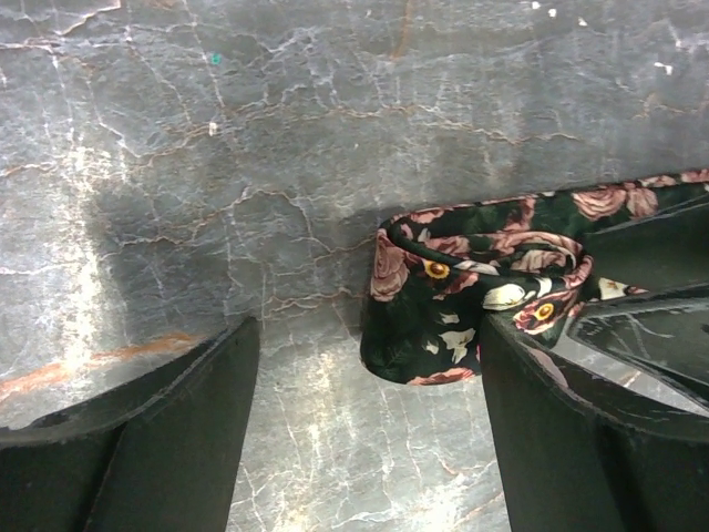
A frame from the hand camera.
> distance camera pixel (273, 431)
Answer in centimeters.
roughly 16.4 cm
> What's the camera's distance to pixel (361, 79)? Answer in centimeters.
roughly 14.7 cm
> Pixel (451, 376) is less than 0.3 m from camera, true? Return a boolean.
true
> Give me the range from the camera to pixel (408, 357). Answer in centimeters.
roughly 14.2 cm
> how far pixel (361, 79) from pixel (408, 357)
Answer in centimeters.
roughly 8.6 cm
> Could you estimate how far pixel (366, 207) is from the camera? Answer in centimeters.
roughly 15.7 cm
